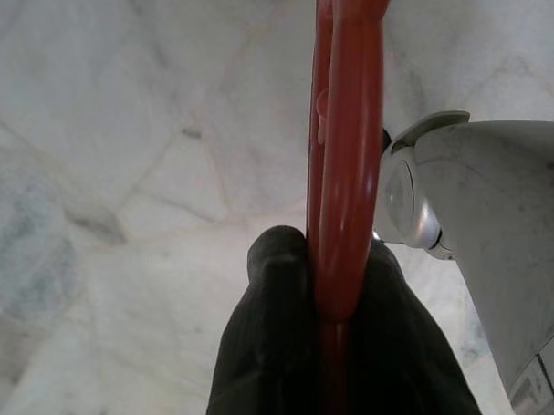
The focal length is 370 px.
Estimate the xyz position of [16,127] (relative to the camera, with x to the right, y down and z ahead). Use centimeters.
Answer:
(-43.6, -13.5, 62.9)

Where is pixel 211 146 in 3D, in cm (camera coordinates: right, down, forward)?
(-10.6, -9.9, 60.6)

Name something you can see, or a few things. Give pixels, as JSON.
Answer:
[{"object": "red plastic hanger", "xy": [345, 146]}]

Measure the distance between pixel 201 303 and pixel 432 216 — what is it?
1.684ft

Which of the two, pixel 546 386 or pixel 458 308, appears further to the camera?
pixel 458 308

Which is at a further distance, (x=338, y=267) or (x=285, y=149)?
(x=285, y=149)

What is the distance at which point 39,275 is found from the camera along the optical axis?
686mm

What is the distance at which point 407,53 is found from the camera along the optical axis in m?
0.55

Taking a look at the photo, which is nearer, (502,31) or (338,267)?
(338,267)

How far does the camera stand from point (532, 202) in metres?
0.13

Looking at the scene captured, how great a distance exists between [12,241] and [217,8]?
54.5 centimetres

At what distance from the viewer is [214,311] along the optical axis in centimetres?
66.6

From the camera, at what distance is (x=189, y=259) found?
66.0 cm

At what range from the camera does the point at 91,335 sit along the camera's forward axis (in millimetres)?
704

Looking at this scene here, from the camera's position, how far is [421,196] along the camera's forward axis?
0.26m

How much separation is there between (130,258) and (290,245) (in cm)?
65.5

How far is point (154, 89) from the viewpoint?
0.59m

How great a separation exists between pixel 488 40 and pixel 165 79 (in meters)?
0.49
